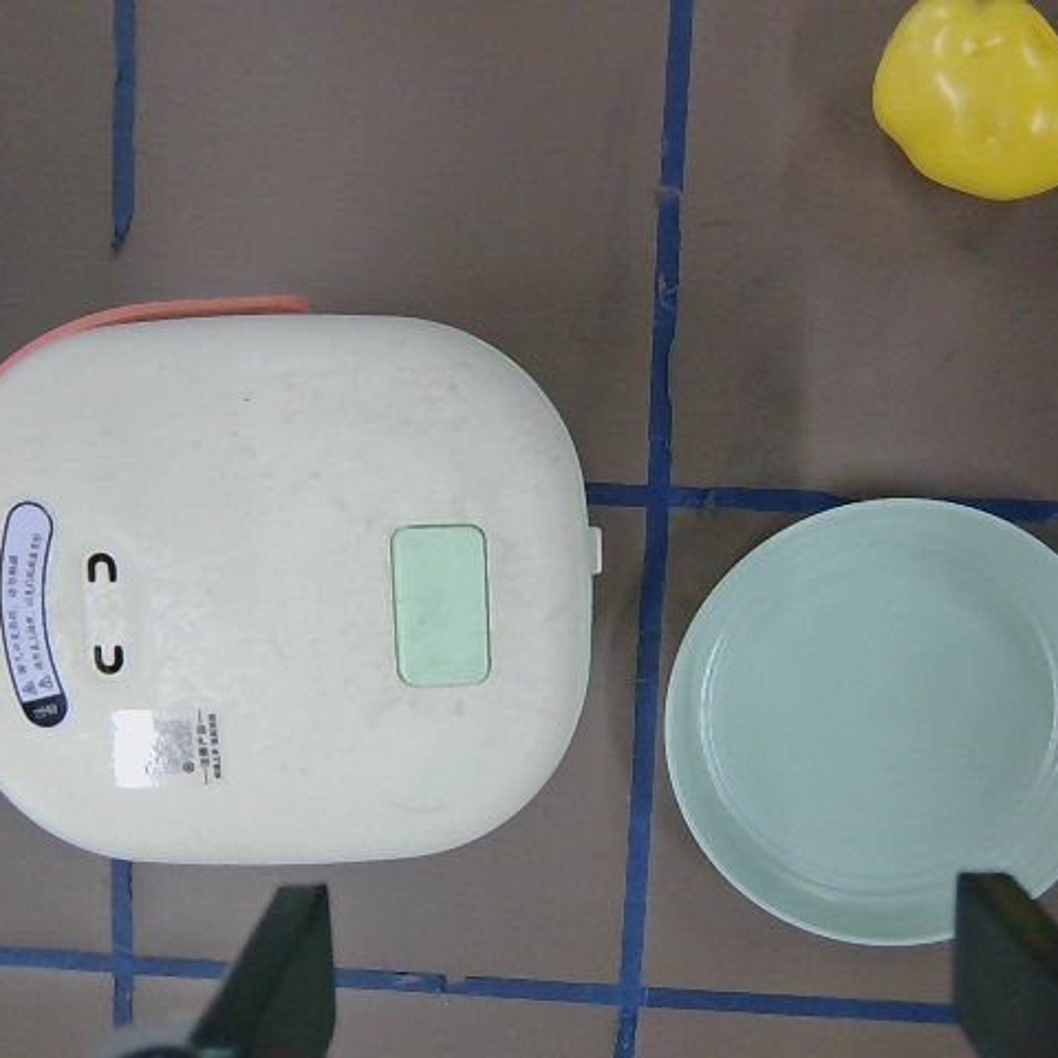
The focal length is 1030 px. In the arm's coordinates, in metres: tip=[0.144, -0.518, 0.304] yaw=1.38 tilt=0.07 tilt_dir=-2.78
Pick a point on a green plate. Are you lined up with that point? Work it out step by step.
Green plate: pixel (900, 684)
Spot straight below the gripper: (615, 623)
Offset right in the picture ≈ 0.126 m
Offset up in the picture ≈ -0.029 m
Picture right, in the arm's axes = (cos(yaw), sin(yaw)) = (cos(1.38), sin(1.38)) = (0.190, 0.982)
Picture up, in the arm's axes = (-sin(yaw), cos(yaw)) = (-0.982, 0.190)
Move = offset right × picture right + offset up × picture up = 0.126 × (0.190, 0.982) + (-0.029) × (-0.982, 0.190) = (0.052, 0.118) m
New position = tip + move = (0.144, -0.518) + (0.052, 0.118) = (0.196, -0.400) m
Length of the move = √(0.052² + 0.118²) = 0.129 m
Lined up (within 0.02 m)? 0.129 ≥ 0.02, so no
